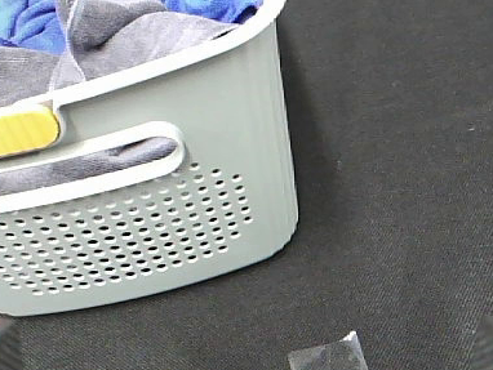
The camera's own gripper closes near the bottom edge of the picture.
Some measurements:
Looking down the gripper's axis, the fingertips are behind the towel at (114, 23) by 37 cm.
Distance from the fingertips to the grey perforated basket at (134, 239): 27 cm.
The planar move that aligns the end effector with the towel at (114, 23) is 9 cm to the left and 3 cm up.
